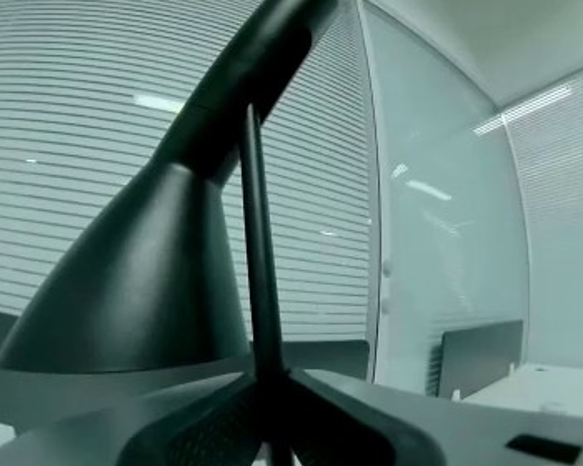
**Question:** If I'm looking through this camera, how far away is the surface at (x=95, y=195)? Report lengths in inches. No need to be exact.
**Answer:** 14

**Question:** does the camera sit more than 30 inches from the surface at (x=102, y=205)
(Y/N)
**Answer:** N

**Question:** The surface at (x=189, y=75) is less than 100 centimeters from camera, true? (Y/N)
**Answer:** Y

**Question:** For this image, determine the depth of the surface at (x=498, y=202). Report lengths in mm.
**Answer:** 1050

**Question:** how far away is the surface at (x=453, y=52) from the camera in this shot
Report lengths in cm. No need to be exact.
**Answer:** 120

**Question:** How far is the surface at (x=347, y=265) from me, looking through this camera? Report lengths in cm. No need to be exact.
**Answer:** 58

